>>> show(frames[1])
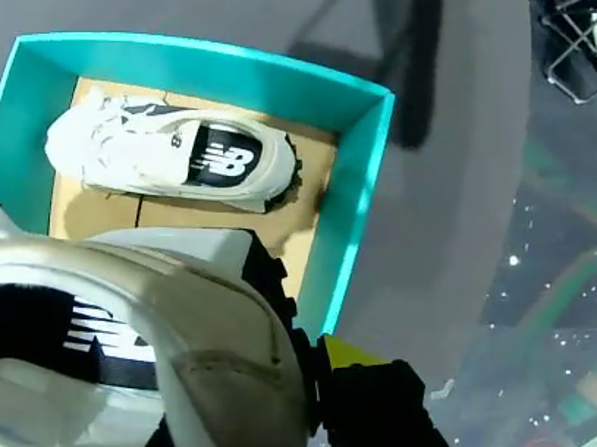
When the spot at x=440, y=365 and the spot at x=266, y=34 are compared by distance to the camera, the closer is the spot at x=266, y=34.
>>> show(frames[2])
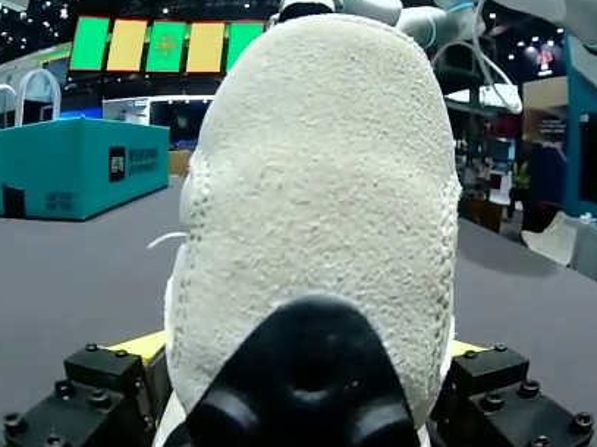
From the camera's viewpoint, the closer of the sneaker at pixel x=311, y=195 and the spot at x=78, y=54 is the sneaker at pixel x=311, y=195.
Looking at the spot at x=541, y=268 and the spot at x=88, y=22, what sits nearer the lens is the spot at x=541, y=268.
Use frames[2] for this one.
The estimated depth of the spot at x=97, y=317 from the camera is 0.15 metres.
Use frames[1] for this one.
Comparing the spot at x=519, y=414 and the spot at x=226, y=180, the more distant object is the spot at x=519, y=414.
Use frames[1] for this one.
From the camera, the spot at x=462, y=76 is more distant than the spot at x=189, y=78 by 0.09 metres.
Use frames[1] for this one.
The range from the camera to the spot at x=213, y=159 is 0.29 metres.
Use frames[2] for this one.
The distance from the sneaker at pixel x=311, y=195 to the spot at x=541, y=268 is 0.34 metres.
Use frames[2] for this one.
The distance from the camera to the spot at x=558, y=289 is 0.21 metres.
